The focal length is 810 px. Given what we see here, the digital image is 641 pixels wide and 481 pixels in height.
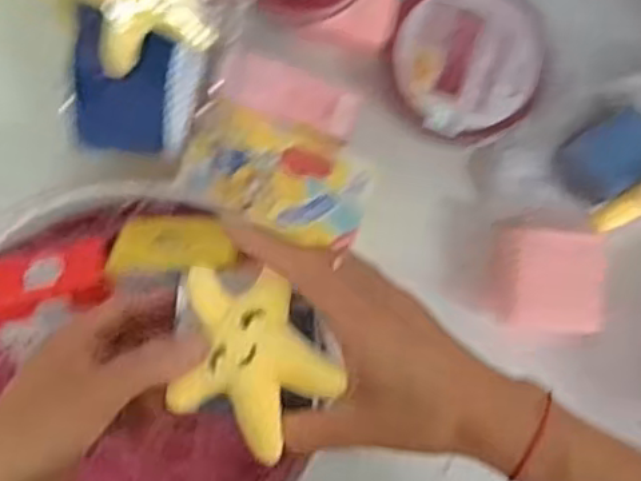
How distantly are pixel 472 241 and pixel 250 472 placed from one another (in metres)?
0.25

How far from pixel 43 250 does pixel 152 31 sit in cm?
15.0

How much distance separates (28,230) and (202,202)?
12.4 centimetres

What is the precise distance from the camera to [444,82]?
605 mm

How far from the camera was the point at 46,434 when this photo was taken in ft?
1.21

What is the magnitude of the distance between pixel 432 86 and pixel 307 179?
116 mm

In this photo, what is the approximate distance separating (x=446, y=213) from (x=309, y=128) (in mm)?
135

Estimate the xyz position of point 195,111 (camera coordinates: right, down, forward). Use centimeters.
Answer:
(-8.3, -8.7, 57.9)

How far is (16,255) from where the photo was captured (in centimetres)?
49.3

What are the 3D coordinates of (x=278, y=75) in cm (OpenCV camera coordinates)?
(-2.7, -11.5, 58.8)

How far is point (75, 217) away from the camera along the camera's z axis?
514 mm

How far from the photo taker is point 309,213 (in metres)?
0.59

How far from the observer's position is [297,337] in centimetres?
40.0

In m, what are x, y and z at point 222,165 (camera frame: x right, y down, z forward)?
(-0.065, -0.051, 0.584)

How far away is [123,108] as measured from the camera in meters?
0.55

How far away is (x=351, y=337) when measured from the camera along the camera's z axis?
38.9 centimetres

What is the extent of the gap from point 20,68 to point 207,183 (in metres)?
0.17

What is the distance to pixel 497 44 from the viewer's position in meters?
0.61
